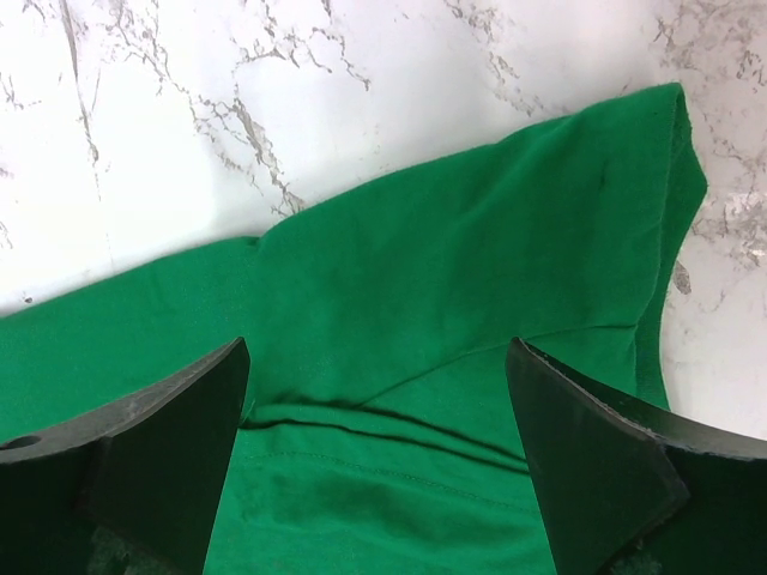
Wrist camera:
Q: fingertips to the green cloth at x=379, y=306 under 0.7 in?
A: No
